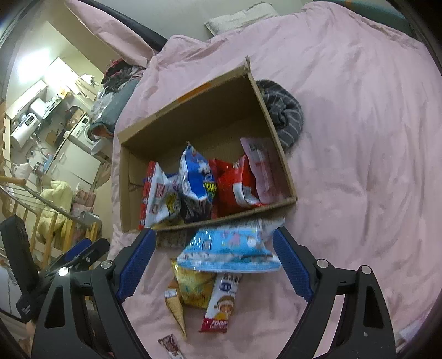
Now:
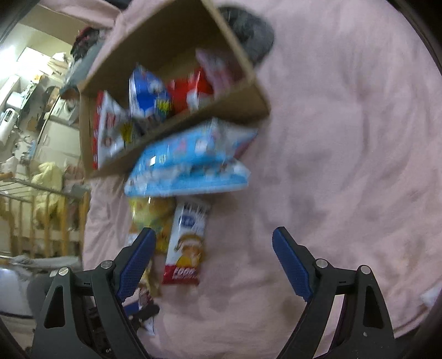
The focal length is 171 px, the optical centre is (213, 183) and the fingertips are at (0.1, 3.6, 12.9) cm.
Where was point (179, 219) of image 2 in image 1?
[219, 284]
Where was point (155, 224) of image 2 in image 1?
[198, 287]
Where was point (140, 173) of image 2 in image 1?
[196, 251]
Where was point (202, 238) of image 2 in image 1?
[234, 299]
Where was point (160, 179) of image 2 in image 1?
[215, 260]
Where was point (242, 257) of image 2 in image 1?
[264, 313]
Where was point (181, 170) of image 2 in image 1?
[234, 256]
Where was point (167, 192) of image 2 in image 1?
[220, 269]
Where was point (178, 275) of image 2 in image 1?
[214, 326]
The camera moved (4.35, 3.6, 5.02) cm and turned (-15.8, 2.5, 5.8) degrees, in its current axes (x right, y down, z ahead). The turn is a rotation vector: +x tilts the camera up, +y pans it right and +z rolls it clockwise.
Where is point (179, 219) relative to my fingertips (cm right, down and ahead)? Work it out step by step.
Same point in image 1: (219, 284)
Lens distortion: too large to triangulate
Depth ≈ 16.6 cm
Right of the camera ≈ -3.5 cm
Down from the camera ≈ 3.5 cm
From the fingertips = (right, down, depth) − fingertips = (-3.5, 3.5, 16.6) − (0.1, 3.6, 12.9) = (-3.6, -0.1, 3.7) cm
Between the fingers? no
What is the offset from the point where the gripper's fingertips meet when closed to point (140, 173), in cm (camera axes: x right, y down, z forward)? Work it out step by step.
Same point in image 1: (196, 251)
Lens distortion: too large to triangulate
Depth ≈ 14.3 cm
Right of the camera ≈ -6.6 cm
Down from the camera ≈ -0.9 cm
From the fingertips = (right, down, depth) − fingertips = (-6.6, -0.9, 14.3) − (0.1, 3.6, 12.9) = (-6.7, -4.5, 1.4) cm
Between the fingers? no
